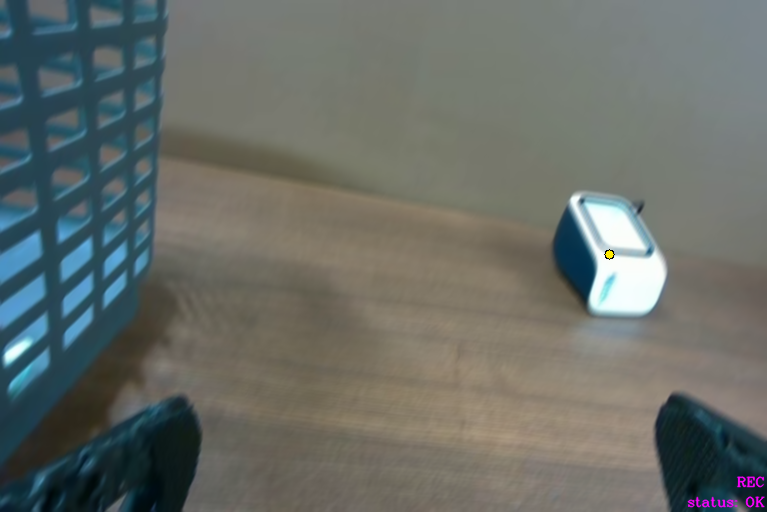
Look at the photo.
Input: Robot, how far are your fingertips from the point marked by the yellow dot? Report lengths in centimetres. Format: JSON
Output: {"estimate_cm": 41.7}
